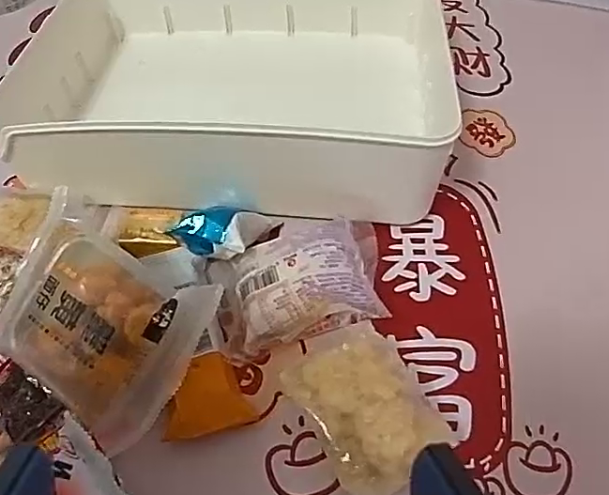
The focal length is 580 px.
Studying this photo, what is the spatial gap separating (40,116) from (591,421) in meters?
0.447

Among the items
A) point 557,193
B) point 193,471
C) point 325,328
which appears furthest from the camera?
point 557,193

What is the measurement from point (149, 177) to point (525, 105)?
322 millimetres

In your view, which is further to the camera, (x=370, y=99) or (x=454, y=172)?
(x=370, y=99)

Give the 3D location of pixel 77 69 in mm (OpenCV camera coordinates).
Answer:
(-197, -163, 466)

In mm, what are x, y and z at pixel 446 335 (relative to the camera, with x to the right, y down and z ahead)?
(86, 52, 337)

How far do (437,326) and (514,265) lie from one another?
0.075 m

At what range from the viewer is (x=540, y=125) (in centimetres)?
45.2

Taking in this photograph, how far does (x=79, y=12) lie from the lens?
1.507 feet

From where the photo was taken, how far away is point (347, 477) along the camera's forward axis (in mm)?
275

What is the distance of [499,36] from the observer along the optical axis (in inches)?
21.06

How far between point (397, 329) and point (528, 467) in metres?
0.114

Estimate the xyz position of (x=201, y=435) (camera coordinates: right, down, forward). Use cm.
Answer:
(-5.4, 9.9, 28.9)

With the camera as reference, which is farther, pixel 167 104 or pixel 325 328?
pixel 167 104

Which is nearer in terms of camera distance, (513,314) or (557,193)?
(513,314)

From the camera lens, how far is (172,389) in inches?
11.11

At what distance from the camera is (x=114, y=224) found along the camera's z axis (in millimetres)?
391

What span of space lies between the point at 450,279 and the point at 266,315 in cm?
12.6

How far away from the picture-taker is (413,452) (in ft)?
0.878

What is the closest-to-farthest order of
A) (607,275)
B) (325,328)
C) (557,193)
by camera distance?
(325,328), (607,275), (557,193)

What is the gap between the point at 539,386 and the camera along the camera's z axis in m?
0.316

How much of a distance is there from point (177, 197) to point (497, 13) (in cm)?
41.4

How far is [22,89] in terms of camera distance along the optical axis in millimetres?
390
